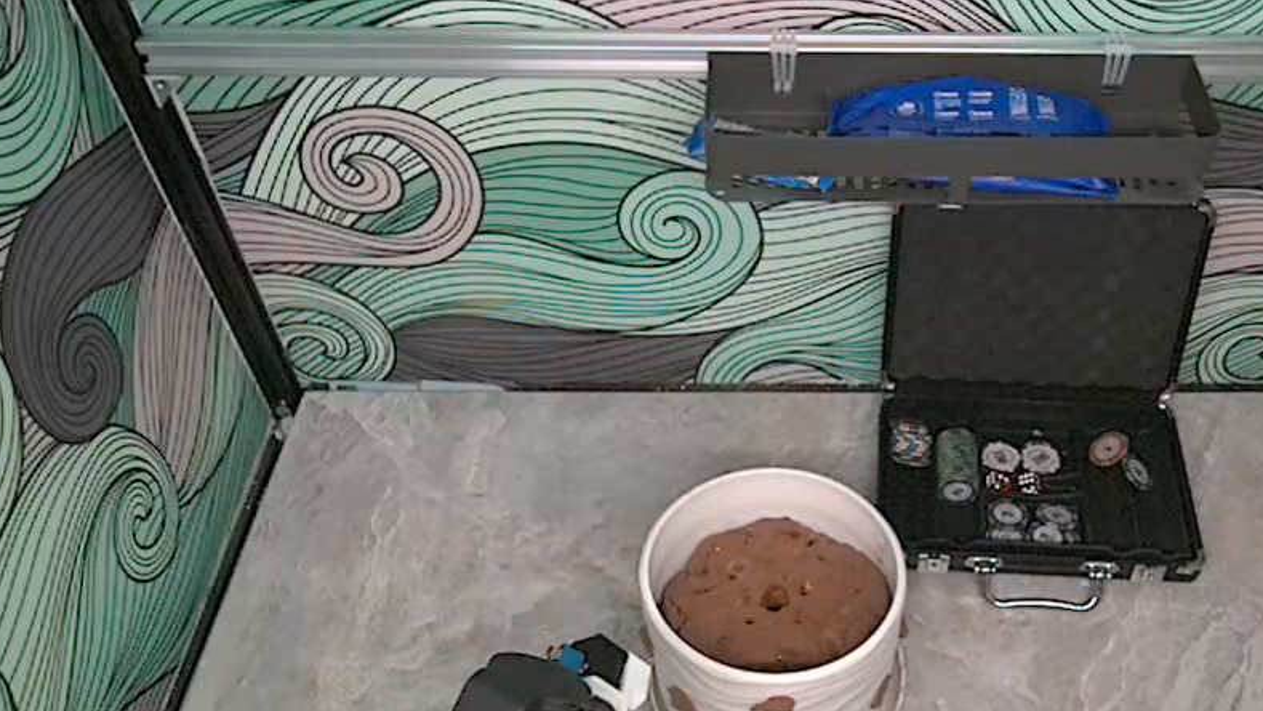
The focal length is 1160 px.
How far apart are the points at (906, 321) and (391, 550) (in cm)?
54.6
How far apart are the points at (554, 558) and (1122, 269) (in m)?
0.607
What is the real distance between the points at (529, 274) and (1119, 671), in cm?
68.4
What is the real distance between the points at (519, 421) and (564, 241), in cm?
19.6
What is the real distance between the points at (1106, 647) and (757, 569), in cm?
33.0
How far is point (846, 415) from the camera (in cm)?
121.9
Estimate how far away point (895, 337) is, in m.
1.170
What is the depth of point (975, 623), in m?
1.054
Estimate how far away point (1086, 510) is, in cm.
110.9
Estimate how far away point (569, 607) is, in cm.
106.0
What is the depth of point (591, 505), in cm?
114.1
